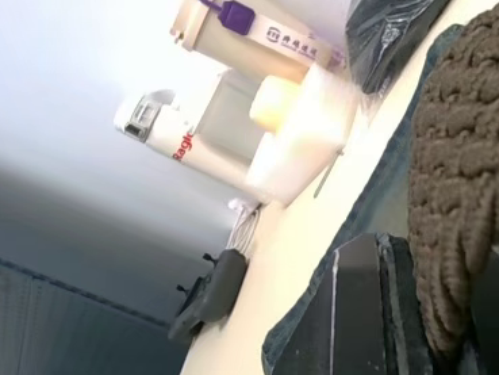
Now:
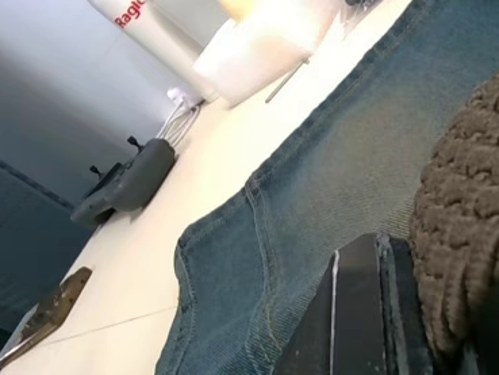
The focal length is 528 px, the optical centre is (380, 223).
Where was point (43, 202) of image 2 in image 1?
[143, 327]
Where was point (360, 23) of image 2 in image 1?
[380, 109]
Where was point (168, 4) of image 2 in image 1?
[213, 131]
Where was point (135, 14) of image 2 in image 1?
[188, 146]
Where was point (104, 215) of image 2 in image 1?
[196, 329]
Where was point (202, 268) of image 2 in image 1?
hidden
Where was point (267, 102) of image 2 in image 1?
[315, 196]
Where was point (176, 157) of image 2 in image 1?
[247, 262]
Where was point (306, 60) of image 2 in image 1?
[340, 151]
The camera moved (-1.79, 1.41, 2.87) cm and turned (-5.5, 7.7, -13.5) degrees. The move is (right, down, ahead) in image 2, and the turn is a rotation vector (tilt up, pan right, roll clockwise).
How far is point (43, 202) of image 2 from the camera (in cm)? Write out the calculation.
Same point in image 1: (143, 327)
Lens distortion: small
With the camera's turn undone = (143, 327) rotated by (5.5, -7.7, 13.5) degrees = (42, 211)
Disparity in y = 211 - 202 = 9 px, too small to triangulate
Depth by eye ≈ 84.7 cm
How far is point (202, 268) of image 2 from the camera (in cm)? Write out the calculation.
Same point in image 1: hidden, so can't triangulate
Depth by eye ≈ 34.8 cm
